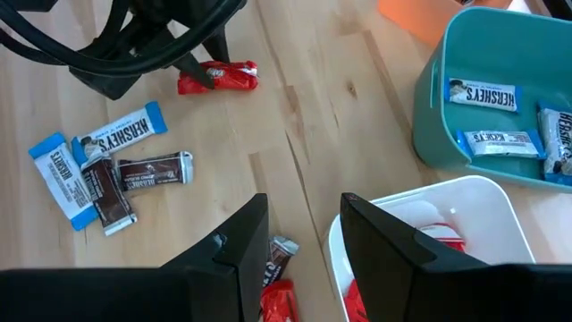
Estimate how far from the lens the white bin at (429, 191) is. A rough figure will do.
About 9 inches
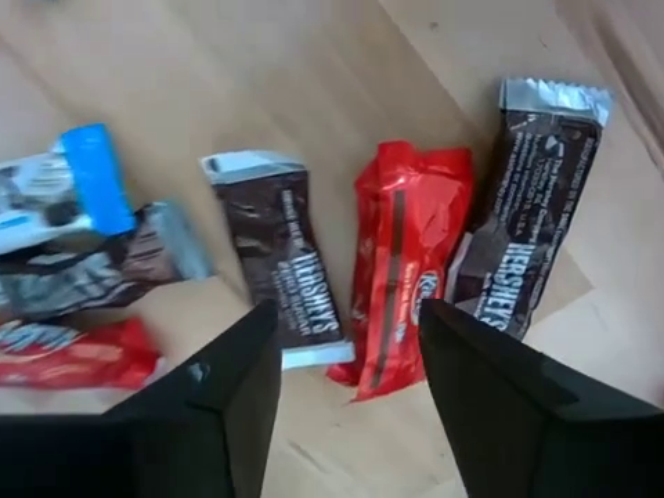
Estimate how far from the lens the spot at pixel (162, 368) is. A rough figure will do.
About 6 inches
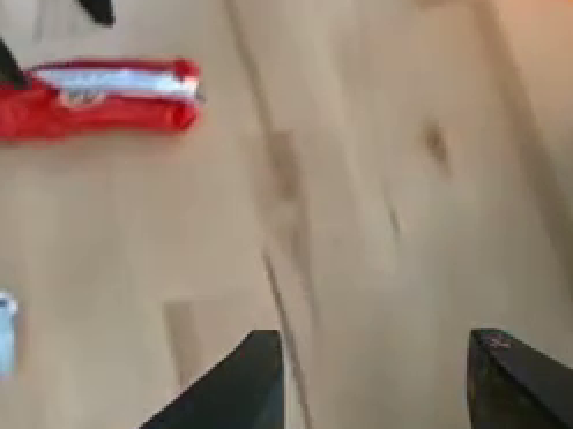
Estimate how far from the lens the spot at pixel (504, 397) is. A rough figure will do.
About 3 inches
